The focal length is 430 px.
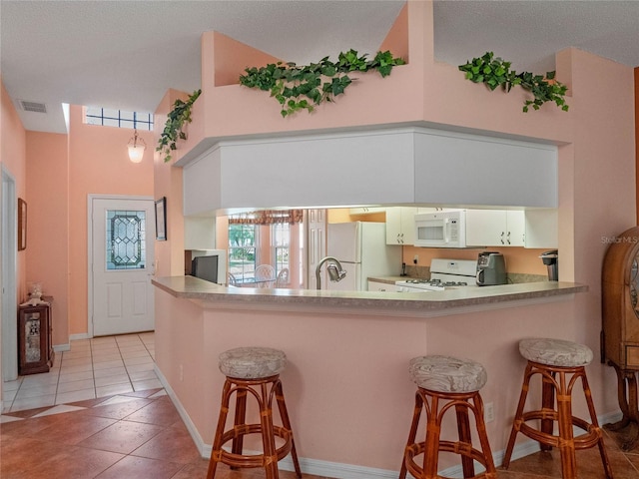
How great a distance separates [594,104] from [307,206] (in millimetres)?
2246

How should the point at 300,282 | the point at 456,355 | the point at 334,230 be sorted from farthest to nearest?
the point at 300,282, the point at 334,230, the point at 456,355

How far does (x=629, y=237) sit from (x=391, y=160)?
185 cm

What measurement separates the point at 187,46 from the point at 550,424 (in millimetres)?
3497

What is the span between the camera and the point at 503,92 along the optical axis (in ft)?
8.82

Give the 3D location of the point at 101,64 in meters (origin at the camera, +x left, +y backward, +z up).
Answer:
(1.70, -3.37, 1.36)

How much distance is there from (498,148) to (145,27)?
2408 millimetres

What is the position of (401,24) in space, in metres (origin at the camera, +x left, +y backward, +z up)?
(-0.50, -2.63, 1.31)

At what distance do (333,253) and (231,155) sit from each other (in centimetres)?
318

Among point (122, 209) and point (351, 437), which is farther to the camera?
point (122, 209)

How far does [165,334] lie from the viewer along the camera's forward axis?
3.86 meters

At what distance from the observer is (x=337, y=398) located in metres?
2.46

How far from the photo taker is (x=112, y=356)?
505 cm

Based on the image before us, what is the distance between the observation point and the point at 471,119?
2.58 metres

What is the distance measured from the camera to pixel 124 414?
3330 millimetres

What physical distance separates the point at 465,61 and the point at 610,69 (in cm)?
105

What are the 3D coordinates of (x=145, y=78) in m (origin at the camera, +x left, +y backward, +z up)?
(1.46, -3.64, 1.35)

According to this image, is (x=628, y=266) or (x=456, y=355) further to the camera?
(x=628, y=266)

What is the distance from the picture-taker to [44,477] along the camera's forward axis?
2461 mm

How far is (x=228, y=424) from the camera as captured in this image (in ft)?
8.59

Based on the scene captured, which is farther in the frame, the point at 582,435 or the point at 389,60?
the point at 582,435

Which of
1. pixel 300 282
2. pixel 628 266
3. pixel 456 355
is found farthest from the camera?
pixel 300 282

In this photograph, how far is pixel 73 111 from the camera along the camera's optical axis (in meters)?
5.85
